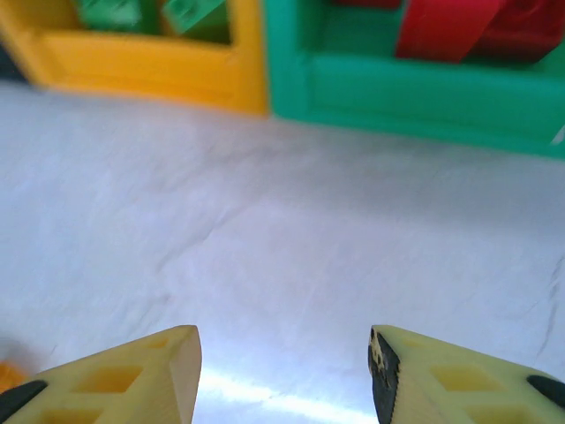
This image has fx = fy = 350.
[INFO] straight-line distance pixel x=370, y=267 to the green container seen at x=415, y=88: 0.08 m
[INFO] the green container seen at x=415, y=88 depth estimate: 0.12 m
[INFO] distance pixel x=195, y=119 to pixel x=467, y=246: 0.15 m
